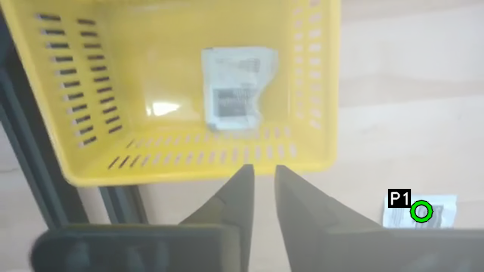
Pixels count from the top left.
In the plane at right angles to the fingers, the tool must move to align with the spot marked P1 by 14 cm right and 7 cm down.
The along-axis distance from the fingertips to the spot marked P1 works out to 8 cm.
